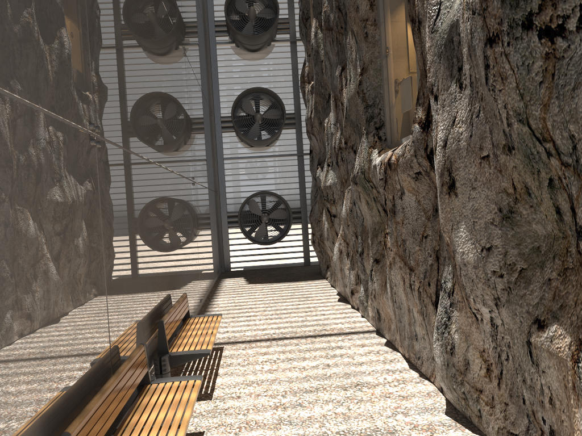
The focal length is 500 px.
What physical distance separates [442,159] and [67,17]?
295cm

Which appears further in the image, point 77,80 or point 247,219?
point 247,219

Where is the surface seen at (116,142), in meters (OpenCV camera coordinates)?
(-1.53, -0.66, 4.41)

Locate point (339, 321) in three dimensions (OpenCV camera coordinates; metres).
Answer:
(0.79, 1.68, 8.16)

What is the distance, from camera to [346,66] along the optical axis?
8.79 meters

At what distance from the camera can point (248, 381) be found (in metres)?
5.56

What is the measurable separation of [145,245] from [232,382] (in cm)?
179

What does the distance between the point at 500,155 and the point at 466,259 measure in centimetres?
83

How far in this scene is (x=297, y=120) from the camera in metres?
16.2

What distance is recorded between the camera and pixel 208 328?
252 inches

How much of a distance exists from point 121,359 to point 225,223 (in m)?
12.0

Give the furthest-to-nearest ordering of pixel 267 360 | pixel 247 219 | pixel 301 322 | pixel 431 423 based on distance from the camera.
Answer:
pixel 247 219 > pixel 301 322 > pixel 267 360 > pixel 431 423

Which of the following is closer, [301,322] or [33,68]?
[33,68]

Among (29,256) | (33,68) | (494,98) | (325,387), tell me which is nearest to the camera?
(29,256)

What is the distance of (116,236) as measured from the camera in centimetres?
422

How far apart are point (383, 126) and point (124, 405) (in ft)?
15.5

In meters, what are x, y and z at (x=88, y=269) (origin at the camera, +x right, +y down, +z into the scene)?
(-1.39, 0.36, 3.47)

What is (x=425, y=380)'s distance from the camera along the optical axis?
527 cm

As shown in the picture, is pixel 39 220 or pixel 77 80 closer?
pixel 39 220

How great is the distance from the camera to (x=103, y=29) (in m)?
4.22

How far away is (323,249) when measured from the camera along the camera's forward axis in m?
13.1

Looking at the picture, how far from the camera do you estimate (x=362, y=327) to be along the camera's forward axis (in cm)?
769

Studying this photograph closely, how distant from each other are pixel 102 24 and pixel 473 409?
14.4 ft
